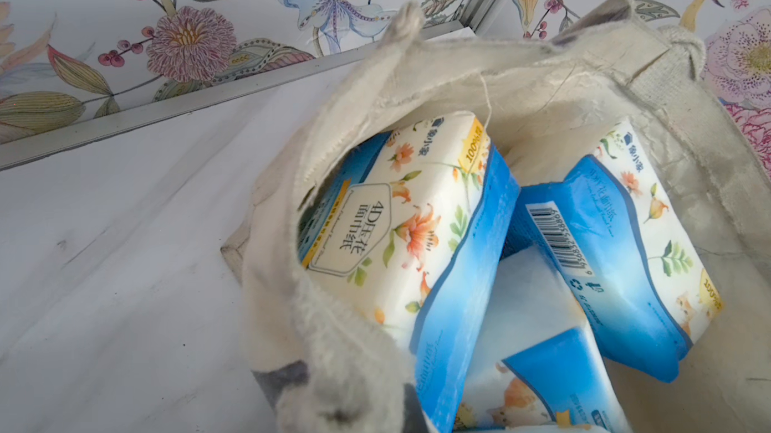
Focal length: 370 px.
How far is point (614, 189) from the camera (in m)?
0.196
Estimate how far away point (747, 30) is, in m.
0.427
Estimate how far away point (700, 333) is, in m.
0.222
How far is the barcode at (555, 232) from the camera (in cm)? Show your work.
Actual size ≈ 4.1 cm
Edges: (539, 203), (576, 270)
Size in the image = sqrt((576 - 539)^2 + (270 - 203)^2) = 77 px
Depth = focal length * actual size / size in the image = 370 * 4.1 / 77 = 19.7 cm
